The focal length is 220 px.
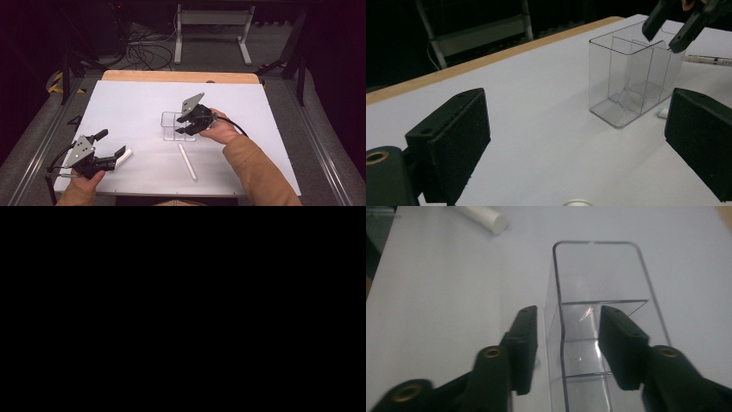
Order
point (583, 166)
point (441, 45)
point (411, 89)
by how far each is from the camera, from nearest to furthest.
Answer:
1. point (583, 166)
2. point (411, 89)
3. point (441, 45)

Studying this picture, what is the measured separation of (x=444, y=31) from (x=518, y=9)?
707 millimetres

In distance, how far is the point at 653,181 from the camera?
21.4 cm

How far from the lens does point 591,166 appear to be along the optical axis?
238 mm

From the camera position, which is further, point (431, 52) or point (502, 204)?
point (431, 52)

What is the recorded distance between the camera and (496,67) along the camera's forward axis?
0.466 metres

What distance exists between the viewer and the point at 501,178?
23.9 centimetres

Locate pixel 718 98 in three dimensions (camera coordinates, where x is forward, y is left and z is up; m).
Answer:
(0.311, -0.249, 0.007)

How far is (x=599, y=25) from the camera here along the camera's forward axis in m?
0.689

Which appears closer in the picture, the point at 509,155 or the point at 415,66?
the point at 509,155

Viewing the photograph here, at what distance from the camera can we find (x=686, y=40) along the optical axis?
22.3cm

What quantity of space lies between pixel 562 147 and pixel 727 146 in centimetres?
20.7

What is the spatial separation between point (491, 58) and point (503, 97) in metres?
0.219

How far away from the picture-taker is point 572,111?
321mm

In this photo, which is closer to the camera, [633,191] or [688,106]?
[688,106]

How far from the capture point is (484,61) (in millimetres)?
542

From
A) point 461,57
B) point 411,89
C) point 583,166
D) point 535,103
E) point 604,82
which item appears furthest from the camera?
point 461,57

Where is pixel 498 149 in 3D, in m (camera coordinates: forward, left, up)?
(0.274, 0.062, -0.057)

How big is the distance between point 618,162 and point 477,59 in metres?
0.444

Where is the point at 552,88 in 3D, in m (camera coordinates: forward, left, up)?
(0.380, -0.007, 0.025)

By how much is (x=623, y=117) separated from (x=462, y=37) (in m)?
1.686

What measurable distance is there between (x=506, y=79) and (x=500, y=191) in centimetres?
23.5

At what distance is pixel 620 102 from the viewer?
258 millimetres
